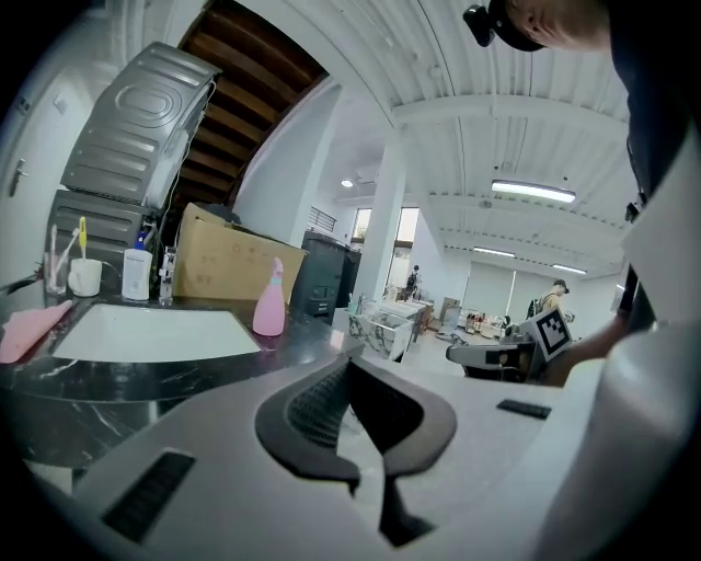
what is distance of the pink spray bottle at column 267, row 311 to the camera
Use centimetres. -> 40.0 centimetres.
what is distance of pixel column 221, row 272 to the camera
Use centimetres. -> 54.9 centimetres.
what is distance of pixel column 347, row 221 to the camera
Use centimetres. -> 462.1 centimetres.
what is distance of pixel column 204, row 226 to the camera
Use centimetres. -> 45.5 centimetres.
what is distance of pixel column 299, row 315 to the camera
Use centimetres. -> 64.9 centimetres.
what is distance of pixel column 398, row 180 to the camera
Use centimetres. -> 157.4 centimetres.
